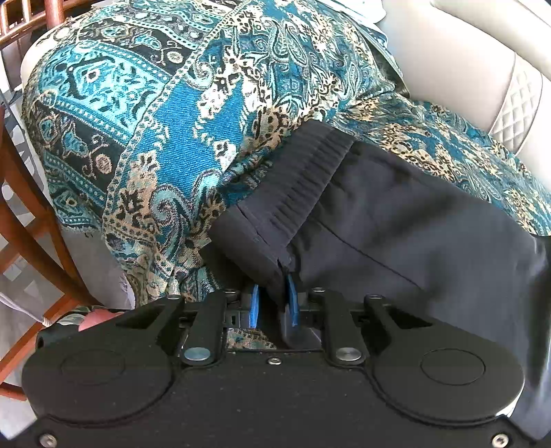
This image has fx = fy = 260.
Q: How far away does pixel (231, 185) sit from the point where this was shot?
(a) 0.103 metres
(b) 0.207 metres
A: b
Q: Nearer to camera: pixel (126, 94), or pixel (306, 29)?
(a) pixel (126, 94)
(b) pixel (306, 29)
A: a
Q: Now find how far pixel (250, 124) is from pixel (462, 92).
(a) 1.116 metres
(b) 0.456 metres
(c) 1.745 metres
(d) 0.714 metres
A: b
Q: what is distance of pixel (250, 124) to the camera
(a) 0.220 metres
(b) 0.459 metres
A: a
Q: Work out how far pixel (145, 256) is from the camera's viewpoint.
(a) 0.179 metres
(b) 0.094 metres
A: a
